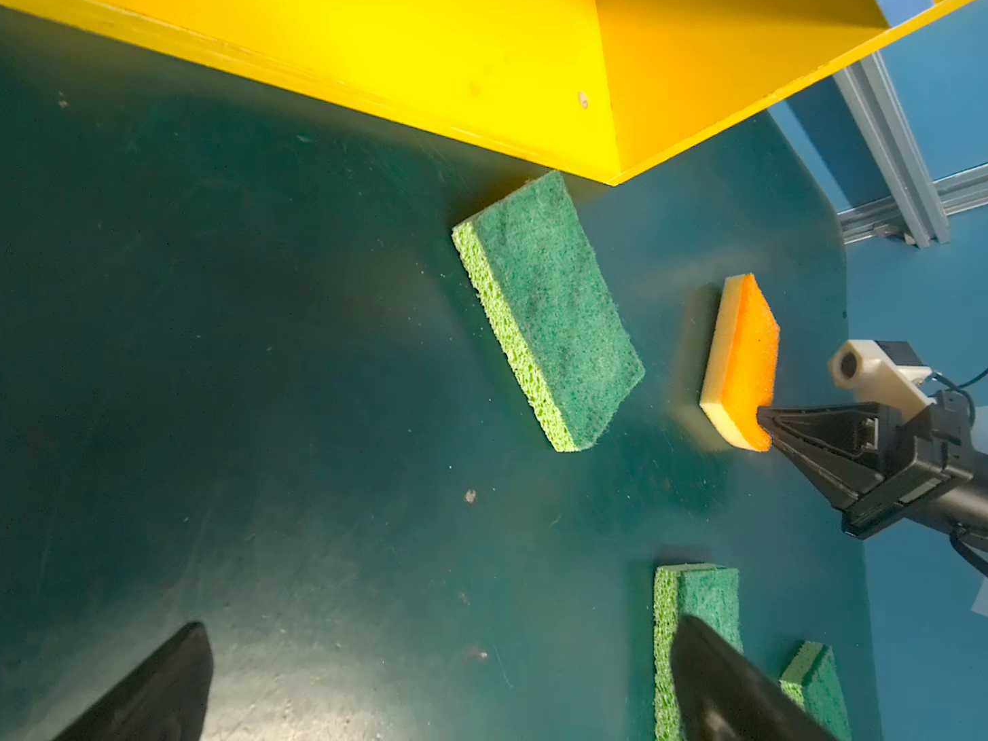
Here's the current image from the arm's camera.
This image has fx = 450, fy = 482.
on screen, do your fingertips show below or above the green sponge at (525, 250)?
below

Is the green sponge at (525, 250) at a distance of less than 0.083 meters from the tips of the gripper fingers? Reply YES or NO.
NO

